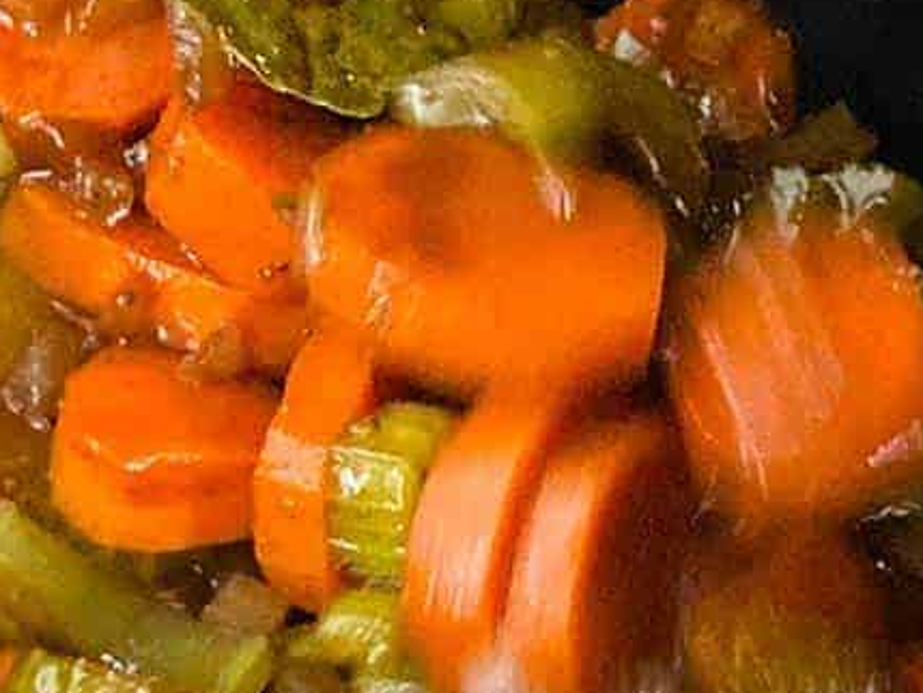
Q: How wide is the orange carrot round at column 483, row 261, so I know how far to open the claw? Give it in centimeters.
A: 2.5 cm
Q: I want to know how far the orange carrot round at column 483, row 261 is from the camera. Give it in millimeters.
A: 473 mm
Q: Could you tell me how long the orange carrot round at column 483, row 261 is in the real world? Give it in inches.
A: 1.4 in
